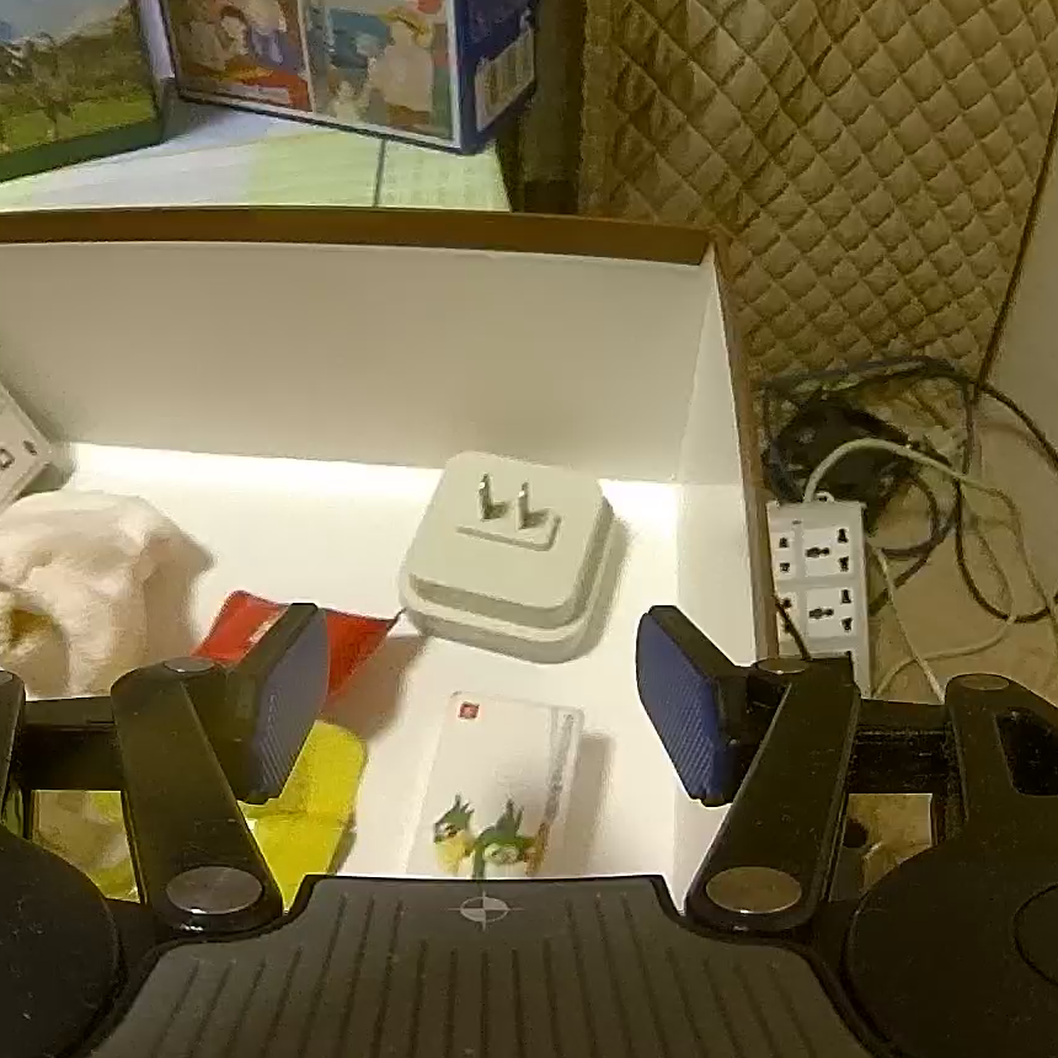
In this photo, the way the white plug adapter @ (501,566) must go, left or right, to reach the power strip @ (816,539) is right.
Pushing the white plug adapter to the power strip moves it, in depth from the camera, farther
